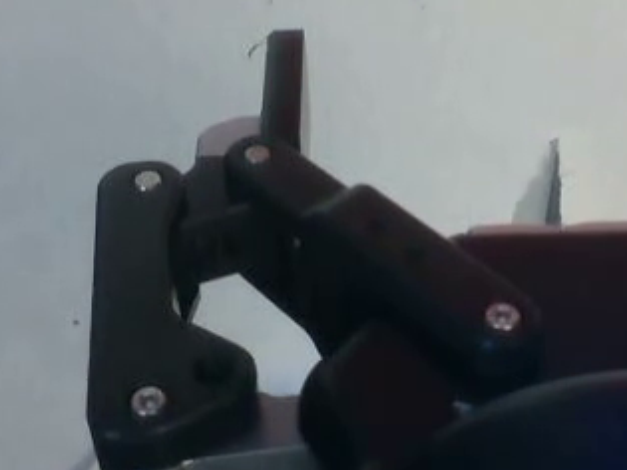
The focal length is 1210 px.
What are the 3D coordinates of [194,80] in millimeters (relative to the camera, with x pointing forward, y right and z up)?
(584, -57, 74)

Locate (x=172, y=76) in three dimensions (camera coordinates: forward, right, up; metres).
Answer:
(0.584, -0.068, 0.076)

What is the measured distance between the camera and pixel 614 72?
1.877ft

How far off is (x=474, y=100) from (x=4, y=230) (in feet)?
0.846

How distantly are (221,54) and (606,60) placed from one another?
18.2 cm

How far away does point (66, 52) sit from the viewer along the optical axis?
577mm

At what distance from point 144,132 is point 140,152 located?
1.3 centimetres

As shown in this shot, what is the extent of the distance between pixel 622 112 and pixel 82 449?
15.60 inches

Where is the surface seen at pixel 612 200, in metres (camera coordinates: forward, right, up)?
(0.622, 0.155, 0.018)

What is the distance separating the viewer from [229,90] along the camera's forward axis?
58.8 cm

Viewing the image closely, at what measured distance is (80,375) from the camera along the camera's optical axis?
724mm

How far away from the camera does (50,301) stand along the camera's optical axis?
684 mm

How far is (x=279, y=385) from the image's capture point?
2.360 ft

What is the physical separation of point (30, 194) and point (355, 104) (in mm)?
177

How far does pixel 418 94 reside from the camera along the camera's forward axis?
58.4cm

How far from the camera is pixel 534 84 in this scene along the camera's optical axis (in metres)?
0.578

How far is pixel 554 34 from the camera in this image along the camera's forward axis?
0.560 meters
